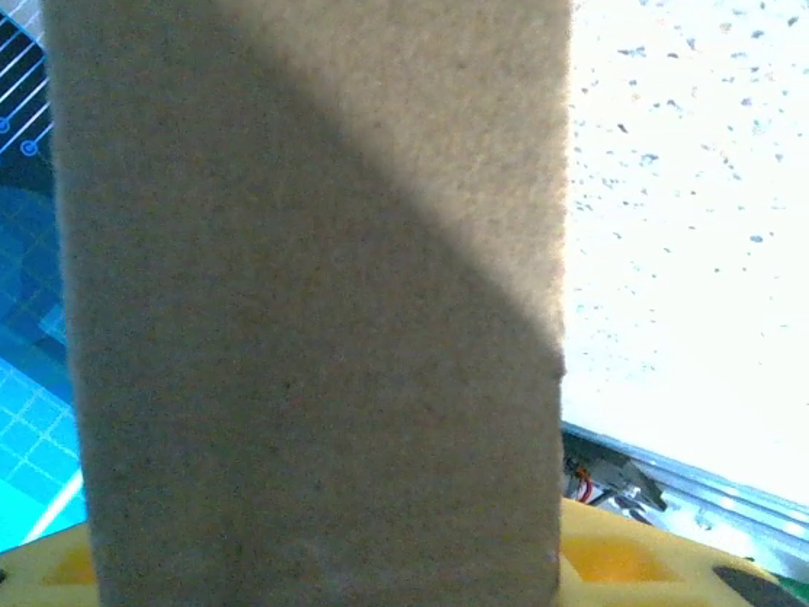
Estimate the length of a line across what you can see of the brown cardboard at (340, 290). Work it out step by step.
Real span ≈ 4.6 cm
Endpoints: (66, 290), (561, 290)
Apparent span = 561 - 66 = 495 px
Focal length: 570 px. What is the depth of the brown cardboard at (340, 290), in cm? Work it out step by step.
Distance = focal length · real span / apparent span = 570 · 4.6 / 495 = 5.3 cm
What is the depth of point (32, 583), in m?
0.061
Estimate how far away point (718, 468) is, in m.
0.311
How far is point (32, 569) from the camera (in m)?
0.063
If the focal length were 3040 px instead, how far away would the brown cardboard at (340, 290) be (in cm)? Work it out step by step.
Distance = focal length · real span / apparent span = 3040 · 4.6 / 495 = 28.3 cm
